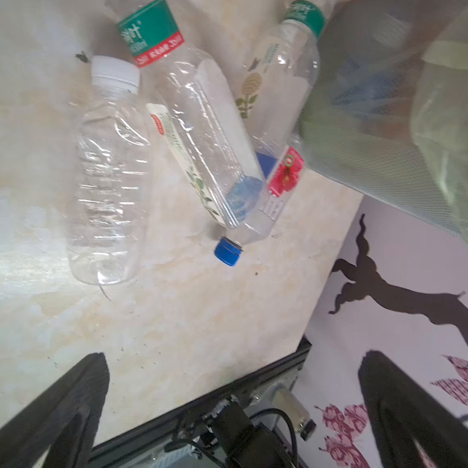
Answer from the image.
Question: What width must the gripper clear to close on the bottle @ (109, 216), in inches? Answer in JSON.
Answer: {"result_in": 2.4}

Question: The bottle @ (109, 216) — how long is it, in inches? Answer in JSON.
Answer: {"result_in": 7.5}

